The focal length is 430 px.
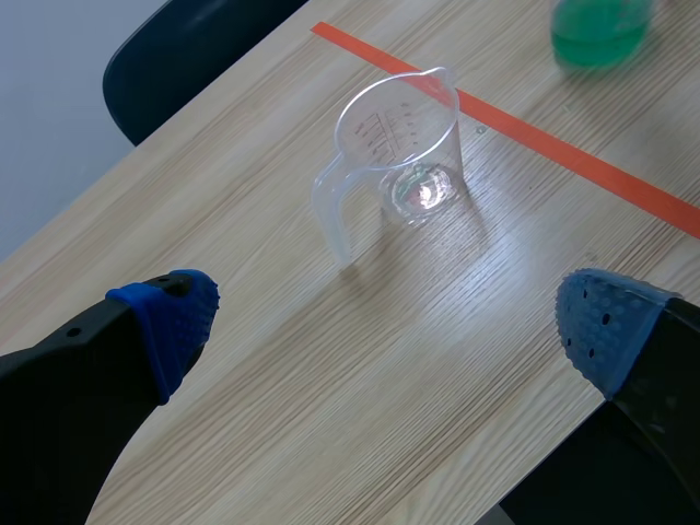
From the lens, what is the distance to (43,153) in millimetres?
749

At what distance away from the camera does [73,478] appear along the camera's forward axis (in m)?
0.07

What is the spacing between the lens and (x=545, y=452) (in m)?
0.25

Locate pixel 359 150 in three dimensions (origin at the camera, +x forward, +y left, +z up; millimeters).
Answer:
(344, -4, 97)

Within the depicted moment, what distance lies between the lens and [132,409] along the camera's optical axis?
0.08 m

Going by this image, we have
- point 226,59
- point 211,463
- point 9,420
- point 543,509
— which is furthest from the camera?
point 226,59

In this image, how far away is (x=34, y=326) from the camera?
19.10 inches

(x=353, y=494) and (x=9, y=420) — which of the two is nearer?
(x=9, y=420)

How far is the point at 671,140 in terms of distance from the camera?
314mm

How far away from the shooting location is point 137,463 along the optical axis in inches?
13.88

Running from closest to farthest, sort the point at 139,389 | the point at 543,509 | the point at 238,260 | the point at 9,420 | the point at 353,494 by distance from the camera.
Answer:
the point at 9,420 → the point at 139,389 → the point at 543,509 → the point at 353,494 → the point at 238,260

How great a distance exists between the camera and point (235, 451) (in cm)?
32.7

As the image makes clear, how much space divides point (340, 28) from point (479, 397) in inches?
18.74

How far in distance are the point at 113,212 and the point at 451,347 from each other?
45.3cm

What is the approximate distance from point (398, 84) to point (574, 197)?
0.16 metres

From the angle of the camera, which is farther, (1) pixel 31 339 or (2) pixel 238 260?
(1) pixel 31 339

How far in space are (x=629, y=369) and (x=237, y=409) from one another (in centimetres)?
30.9

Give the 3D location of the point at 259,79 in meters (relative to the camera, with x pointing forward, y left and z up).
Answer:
(0.552, 0.121, 0.248)

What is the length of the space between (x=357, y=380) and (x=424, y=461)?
7.4cm

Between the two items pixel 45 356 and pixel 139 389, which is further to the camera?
pixel 139 389

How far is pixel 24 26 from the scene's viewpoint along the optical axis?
683 mm

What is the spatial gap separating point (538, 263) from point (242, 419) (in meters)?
0.25

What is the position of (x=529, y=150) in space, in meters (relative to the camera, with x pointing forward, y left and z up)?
(0.354, -0.146, 0.101)
